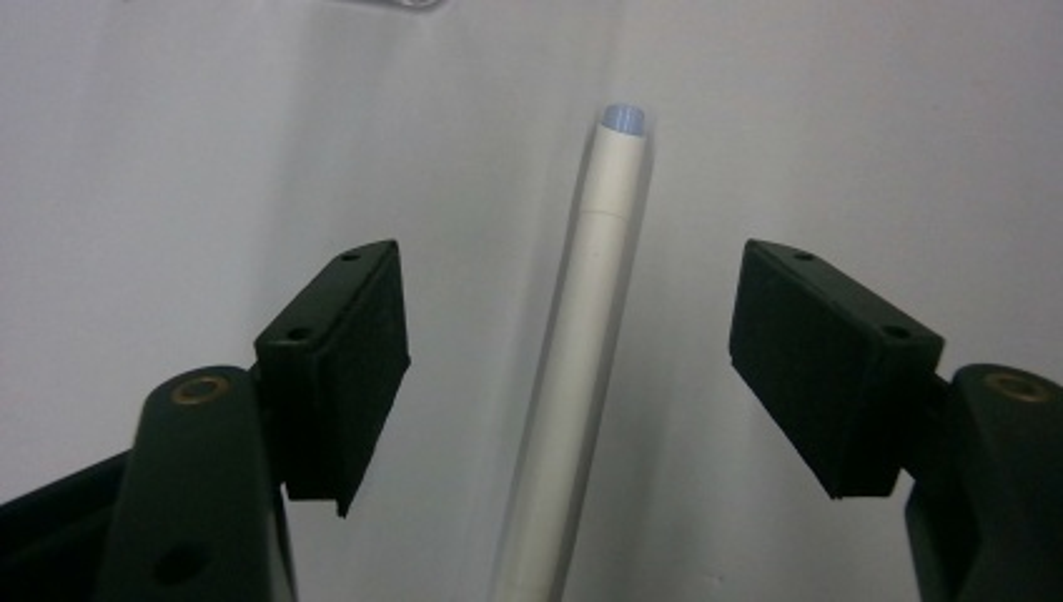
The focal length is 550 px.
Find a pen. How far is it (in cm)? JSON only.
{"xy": [582, 339], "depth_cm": 13.6}
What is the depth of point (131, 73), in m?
0.165
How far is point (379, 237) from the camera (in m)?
0.154
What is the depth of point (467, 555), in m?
0.145
